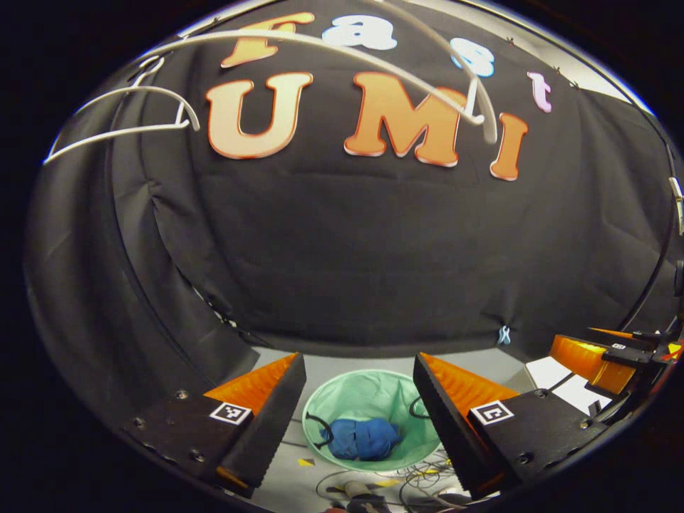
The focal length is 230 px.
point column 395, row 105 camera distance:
447 mm.
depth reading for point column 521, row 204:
579 mm.
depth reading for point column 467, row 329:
975 mm.
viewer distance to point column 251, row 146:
502 mm.
